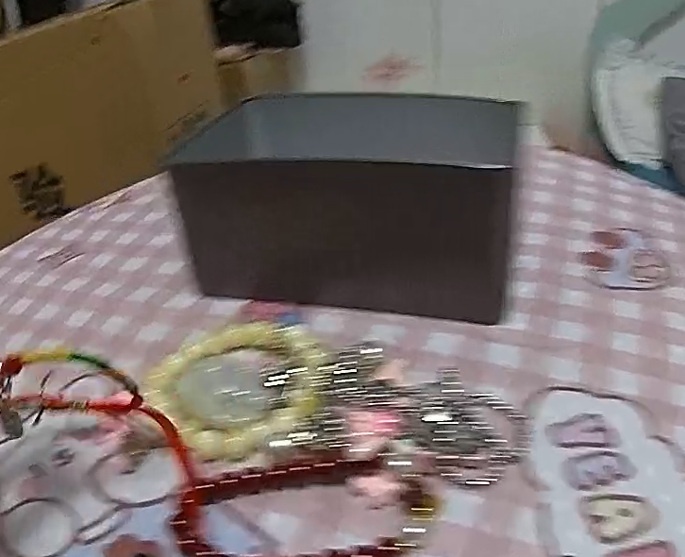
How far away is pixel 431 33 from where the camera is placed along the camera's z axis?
1327mm

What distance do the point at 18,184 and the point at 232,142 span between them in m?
0.803

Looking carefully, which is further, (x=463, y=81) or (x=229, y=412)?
(x=463, y=81)

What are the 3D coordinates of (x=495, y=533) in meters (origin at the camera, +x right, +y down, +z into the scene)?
(0.043, 0.070, 0.147)

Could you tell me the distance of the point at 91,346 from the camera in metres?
0.239

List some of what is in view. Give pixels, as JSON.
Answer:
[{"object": "dark red bead bracelet", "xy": [297, 552]}]

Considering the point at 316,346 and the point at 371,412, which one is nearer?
the point at 371,412

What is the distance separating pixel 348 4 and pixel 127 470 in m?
1.360

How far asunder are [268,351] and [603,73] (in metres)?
1.298

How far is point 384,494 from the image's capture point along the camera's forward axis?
0.522 feet

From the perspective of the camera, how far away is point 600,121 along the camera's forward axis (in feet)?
3.878

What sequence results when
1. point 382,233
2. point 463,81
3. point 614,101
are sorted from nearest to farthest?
point 382,233 < point 614,101 < point 463,81

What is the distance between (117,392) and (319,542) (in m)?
0.107

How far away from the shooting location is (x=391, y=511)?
0.157 m

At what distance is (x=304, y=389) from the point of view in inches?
7.53

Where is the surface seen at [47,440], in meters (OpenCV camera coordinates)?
(-0.111, 0.056, 0.193)

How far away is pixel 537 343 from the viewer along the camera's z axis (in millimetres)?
215

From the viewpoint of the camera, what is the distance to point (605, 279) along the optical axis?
25.1 cm
